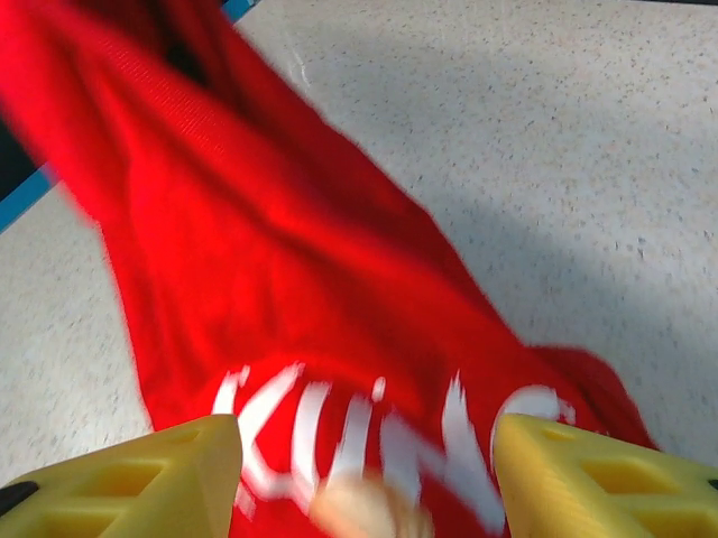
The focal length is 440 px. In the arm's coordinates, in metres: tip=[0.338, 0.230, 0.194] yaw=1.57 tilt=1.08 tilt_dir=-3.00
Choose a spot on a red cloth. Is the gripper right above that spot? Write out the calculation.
Red cloth: at (275, 266)
Going straight down, the gripper lands at: (418, 482)
Gap right in the picture ≈ -0.034 m
Gap up in the picture ≈ 0.061 m
Picture right, in the arm's axes = (cos(yaw), sin(yaw)) = (cos(1.57), sin(1.57)) = (0.001, 1.000)
Picture up, in the arm's axes = (-sin(yaw), cos(yaw)) = (-1.000, 0.001)
Move = gap right · picture right + gap up · picture up = -0.034 · (0.001, 1.000) + 0.061 · (-1.000, 0.001) = (-0.061, -0.034) m
Goal = tip + move = (0.338, 0.230) + (-0.061, -0.034) = (0.277, 0.196) m
Distance to move = √((-0.061)² + (-0.034)²) = 0.070 m
Lined up (within 0.02 m)? 0.070 ≥ 0.02, so no
